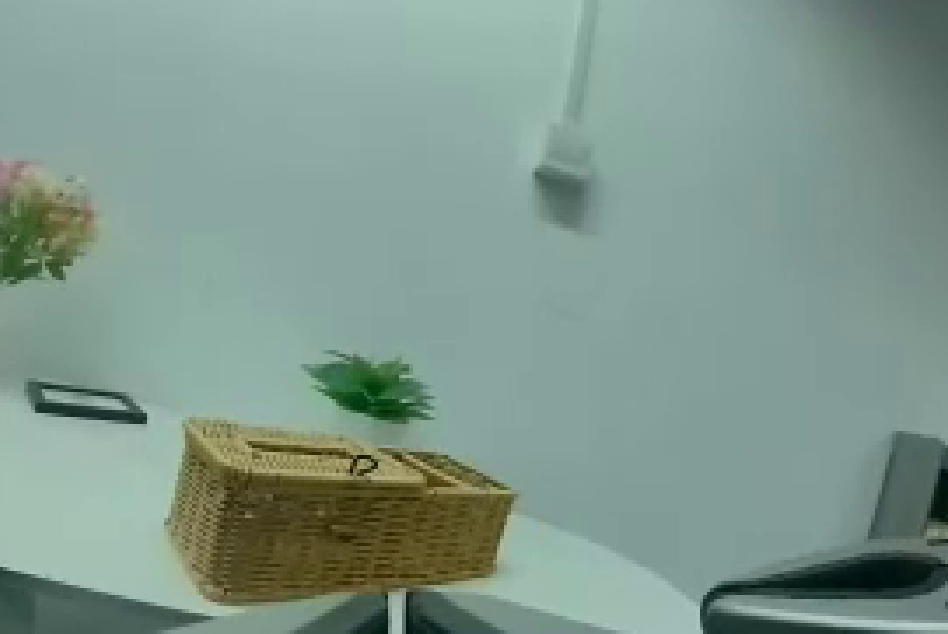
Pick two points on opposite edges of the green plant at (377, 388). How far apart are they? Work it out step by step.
Physical size ~ 16.2 cm
Edge pixels: (314, 381), (432, 395)
Size in pixels = sqrt((432 - 314)**2 + (395 - 381)**2) = 119 px
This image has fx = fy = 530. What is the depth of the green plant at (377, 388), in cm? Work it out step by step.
Distance from the camera = focal length * physical size / size in pixels = 530 * 16.2 / 119 = 72.2 cm
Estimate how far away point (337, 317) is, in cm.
87.6
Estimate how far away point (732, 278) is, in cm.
96.8
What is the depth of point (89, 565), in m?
0.329
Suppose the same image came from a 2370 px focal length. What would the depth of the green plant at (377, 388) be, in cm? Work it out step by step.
Distance from the camera = focal length * physical size / size in pixels = 2370 * 16.2 / 119 = 322.6 cm
